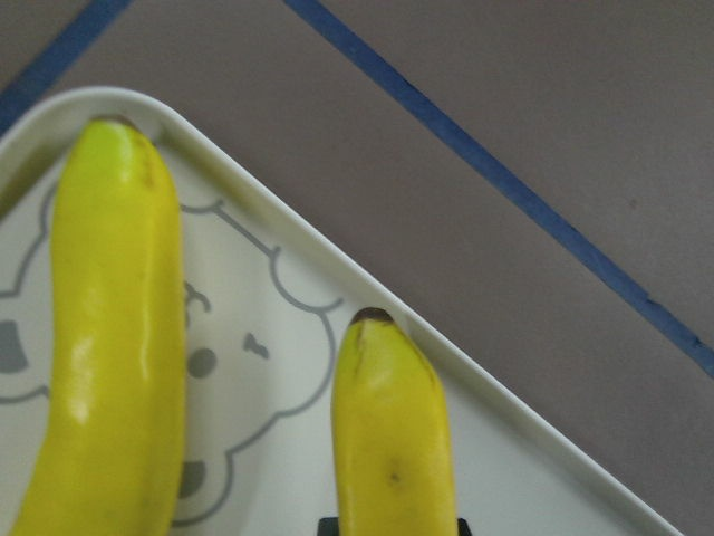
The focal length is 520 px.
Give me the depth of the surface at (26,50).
171 millimeters
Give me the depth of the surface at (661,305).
221 millimeters
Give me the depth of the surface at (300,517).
178 millimeters
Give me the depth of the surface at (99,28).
177 millimeters
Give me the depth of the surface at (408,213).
198 millimeters
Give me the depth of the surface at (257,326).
180 millimeters
